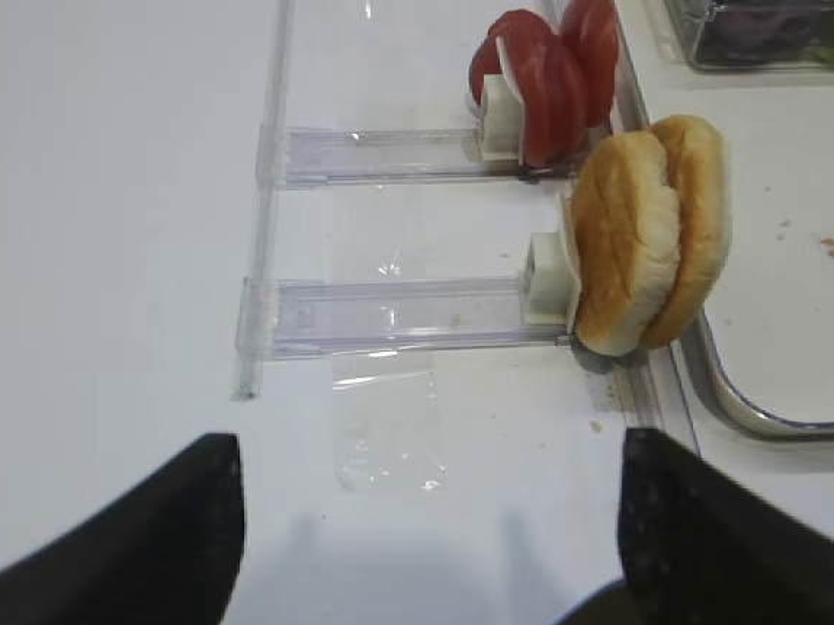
**Question:** Which of the two, the tomato slices or the tray near (733, 398), is farther from the gripper's fingertips right now?
**Answer:** tomato slices

**Question:** Express, in the camera's frame, the shift needed to bring the tomato slices near (548, 66) to the location of the white block near (545, 276): left/right, up/down, forward/back. In inches, please. Count left and up and forward as positive.
**Answer:** (0.3, -3.9, -1.5)

**Question:** Down or up in the picture: which way must the tomato slices go to end up at the bun halves?
**Answer:** down

**Question:** In the direction the gripper is pointing, would moving 4 inches take the fingertips beyond the bun halves?
**Answer:** No.

**Question:** Determine whether the bun halves must be displaced right or left in the image frame to align with the gripper.
**Answer:** left

